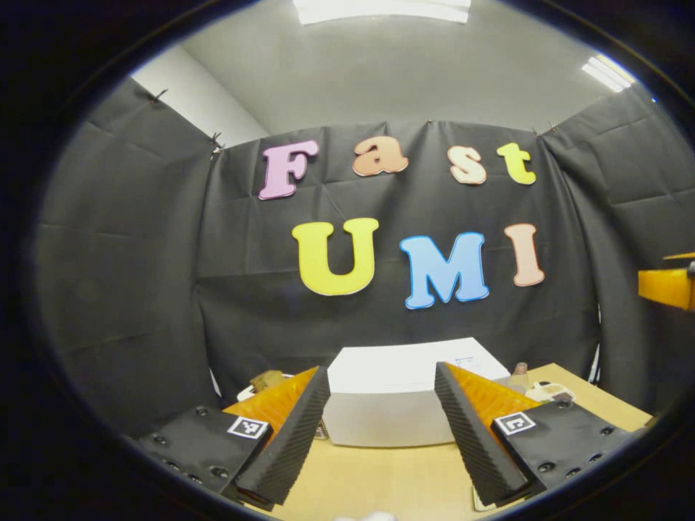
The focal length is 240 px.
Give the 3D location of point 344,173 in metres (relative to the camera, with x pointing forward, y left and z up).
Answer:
(1.025, 0.022, 0.467)

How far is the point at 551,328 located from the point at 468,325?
1.473 feet

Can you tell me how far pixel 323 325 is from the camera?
0.884m

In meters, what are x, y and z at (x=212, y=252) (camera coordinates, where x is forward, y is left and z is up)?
(0.931, 0.620, 0.046)

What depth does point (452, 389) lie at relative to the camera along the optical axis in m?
0.093

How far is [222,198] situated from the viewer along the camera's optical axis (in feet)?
3.310

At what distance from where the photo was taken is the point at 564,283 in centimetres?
73.4

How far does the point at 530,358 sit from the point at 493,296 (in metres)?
0.411

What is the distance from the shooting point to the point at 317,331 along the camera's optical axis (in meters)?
0.877

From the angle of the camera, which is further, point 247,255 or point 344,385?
point 247,255

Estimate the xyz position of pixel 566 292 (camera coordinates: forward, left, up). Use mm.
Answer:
(718, -1026, -171)

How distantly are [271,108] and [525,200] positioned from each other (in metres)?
2.273

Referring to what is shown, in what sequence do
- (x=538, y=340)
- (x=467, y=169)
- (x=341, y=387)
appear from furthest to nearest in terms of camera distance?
(x=467, y=169)
(x=538, y=340)
(x=341, y=387)

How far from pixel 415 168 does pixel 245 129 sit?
157.2 centimetres

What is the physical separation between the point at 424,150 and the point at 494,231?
1.853 ft

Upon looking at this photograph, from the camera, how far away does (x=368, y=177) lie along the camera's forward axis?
3.285 ft

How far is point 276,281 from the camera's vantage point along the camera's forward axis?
915mm

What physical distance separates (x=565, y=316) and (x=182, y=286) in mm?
1755

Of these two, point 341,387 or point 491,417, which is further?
point 341,387

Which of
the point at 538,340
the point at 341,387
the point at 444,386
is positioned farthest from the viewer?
the point at 538,340

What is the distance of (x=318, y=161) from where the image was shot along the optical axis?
105.9 centimetres

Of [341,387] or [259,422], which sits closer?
[259,422]

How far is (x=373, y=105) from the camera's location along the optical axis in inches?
66.42
